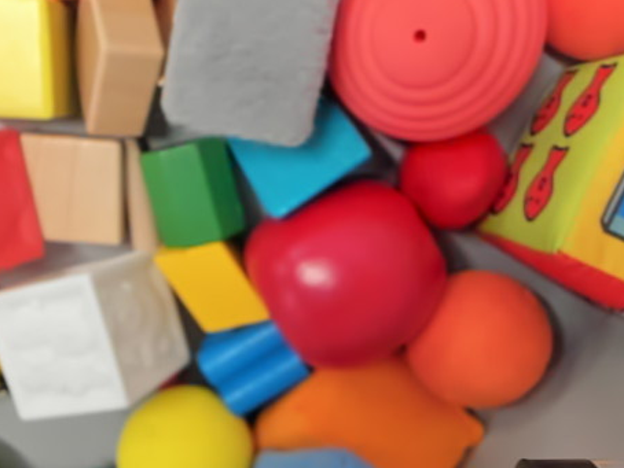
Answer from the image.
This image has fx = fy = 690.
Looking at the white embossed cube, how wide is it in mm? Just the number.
76
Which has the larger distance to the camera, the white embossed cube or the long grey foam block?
white embossed cube
